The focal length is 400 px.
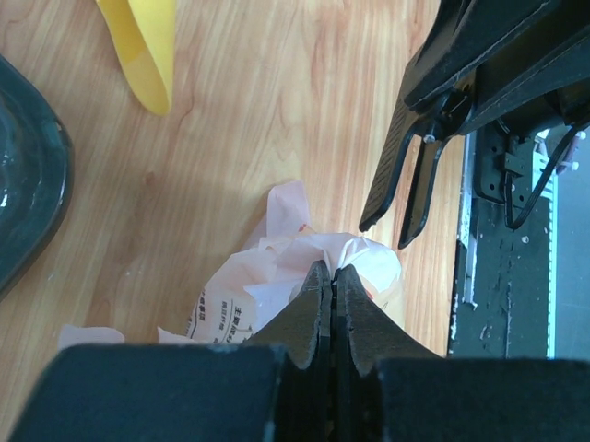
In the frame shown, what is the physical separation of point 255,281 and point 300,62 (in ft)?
0.71

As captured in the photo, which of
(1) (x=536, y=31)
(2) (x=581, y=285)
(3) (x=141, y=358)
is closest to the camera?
(3) (x=141, y=358)

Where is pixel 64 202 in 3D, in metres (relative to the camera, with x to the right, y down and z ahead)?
(-0.109, -0.009, 0.202)

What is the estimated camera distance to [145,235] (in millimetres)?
269

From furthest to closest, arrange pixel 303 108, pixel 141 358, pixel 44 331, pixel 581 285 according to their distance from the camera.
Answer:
1. pixel 581 285
2. pixel 303 108
3. pixel 44 331
4. pixel 141 358

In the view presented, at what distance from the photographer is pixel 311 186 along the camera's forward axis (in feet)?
1.03

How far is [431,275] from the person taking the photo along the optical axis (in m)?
0.34

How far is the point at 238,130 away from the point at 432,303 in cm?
21.5

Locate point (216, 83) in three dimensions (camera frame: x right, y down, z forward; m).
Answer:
(-0.057, -0.102, 0.304)

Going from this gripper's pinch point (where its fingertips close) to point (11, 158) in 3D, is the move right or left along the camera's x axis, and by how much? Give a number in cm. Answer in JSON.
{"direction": "left", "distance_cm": 13.3}

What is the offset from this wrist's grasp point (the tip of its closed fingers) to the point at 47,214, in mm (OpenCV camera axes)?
(-129, -22, 48)

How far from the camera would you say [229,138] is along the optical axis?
299mm

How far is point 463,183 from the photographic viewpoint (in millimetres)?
369

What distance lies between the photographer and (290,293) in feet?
0.54

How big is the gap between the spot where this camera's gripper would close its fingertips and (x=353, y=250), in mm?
11

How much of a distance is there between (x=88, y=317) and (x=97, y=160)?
0.10m

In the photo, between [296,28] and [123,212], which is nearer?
[123,212]

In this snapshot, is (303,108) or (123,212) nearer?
(123,212)

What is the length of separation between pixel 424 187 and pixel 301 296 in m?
0.06

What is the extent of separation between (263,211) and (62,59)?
0.16 meters

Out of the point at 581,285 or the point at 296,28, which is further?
the point at 581,285

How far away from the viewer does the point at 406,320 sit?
32.3 cm

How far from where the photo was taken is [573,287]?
390 millimetres

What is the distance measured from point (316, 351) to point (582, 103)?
0.34 meters

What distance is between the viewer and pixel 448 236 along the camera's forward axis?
0.35 metres

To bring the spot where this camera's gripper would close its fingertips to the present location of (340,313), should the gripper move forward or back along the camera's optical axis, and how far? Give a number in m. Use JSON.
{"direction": "back", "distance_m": 0.053}

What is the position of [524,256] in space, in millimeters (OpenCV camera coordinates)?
(228, 35, 373)
